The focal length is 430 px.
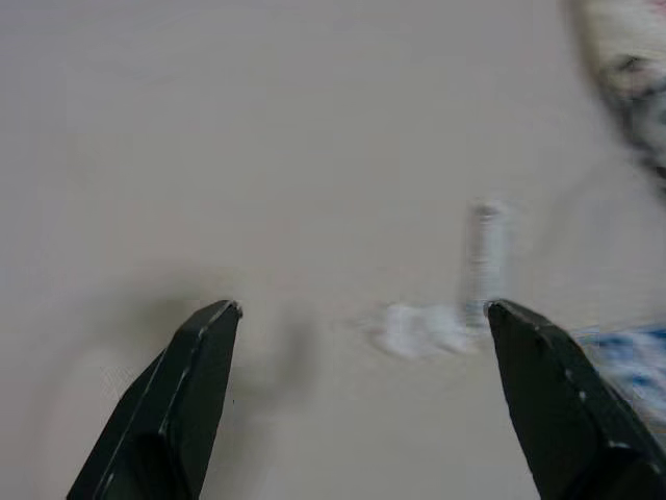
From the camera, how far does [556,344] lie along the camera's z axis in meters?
0.083

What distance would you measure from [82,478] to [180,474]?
0.61 inches

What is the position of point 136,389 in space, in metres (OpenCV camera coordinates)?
(-0.035, 0.025, 0.073)

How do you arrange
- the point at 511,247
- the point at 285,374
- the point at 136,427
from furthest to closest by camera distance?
the point at 511,247 > the point at 285,374 > the point at 136,427

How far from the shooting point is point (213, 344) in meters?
0.090

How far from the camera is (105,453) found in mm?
62

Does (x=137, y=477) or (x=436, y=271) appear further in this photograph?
(x=436, y=271)

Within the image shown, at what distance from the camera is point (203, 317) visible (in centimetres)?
9.5

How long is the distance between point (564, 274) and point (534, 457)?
1.203ft

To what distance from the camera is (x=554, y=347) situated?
8.2cm

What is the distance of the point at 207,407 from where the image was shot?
0.083 m

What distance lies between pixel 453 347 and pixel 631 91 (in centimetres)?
35.5

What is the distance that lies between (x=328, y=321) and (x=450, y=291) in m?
0.111

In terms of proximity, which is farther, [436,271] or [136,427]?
[436,271]

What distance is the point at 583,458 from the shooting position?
0.226 ft

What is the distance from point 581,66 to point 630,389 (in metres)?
0.381

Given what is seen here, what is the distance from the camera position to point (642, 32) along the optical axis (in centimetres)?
49.8

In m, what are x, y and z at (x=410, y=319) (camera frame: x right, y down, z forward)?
(0.059, 0.059, 0.346)

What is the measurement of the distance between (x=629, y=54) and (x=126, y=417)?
594 millimetres

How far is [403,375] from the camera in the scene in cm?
32.9

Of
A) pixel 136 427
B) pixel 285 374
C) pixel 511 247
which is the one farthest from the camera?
pixel 511 247

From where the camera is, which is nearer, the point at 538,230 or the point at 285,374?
the point at 285,374

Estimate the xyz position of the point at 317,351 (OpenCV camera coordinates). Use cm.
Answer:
(-1.6, 8.0, 32.1)
